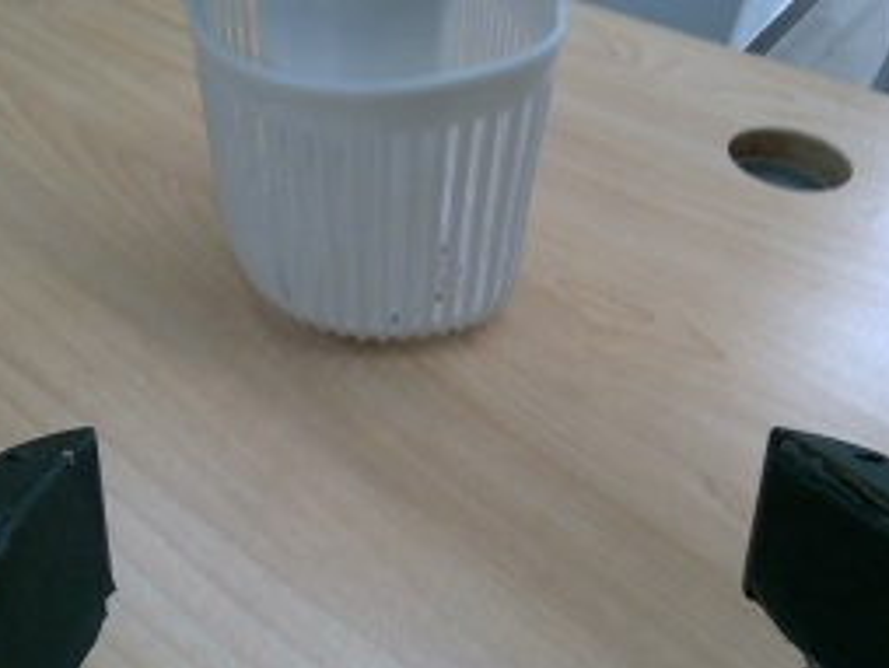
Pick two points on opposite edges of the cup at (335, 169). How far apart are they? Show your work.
Actual size ≈ 8.9 cm
Opposite edges: (215, 169), (533, 169)
Size in the image = 533 − 215 = 318 px
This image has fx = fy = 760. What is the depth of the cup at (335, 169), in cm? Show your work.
Depth = focal length × actual size / size in the image = 760 × 8.9 / 318 = 21.3 cm
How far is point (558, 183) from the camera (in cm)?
30.8
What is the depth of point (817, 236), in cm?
28.7
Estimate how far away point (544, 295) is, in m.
0.264
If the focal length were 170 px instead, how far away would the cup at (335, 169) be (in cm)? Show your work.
Depth = focal length × actual size / size in the image = 170 × 8.9 / 318 = 4.8 cm
